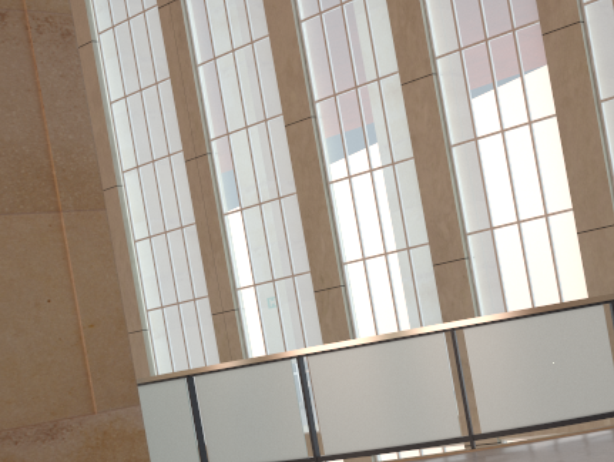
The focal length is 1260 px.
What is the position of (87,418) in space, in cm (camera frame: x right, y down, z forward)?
(-220, 189, 1276)

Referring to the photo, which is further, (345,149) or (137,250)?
(137,250)

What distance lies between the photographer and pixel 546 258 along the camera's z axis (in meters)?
22.3

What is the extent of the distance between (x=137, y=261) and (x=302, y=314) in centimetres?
557

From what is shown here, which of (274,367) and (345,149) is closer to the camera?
(274,367)

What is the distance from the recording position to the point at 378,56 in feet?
81.7

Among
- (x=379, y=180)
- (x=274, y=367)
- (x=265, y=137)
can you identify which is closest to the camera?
(x=274, y=367)

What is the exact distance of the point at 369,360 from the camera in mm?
17434

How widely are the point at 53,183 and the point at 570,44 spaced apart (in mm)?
11403

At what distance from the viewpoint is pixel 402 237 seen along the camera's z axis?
81.0 ft

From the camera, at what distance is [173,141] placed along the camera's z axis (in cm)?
2942

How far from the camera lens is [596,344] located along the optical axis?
1663cm

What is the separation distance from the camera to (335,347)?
57.9ft

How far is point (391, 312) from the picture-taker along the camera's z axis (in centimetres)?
2500

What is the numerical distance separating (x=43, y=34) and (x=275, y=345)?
1489 cm

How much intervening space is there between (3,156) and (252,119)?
1495 cm

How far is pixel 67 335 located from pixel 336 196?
13.5m

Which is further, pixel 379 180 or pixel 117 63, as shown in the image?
pixel 117 63

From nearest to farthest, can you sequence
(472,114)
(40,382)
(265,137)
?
(40,382) → (472,114) → (265,137)

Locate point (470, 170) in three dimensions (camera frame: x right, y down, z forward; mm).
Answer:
(3048, -1123, 23432)

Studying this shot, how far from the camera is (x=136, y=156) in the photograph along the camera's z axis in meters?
30.3

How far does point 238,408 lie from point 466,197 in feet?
22.9

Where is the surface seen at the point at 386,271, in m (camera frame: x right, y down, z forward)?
(1.59, 0.81, 25.01)
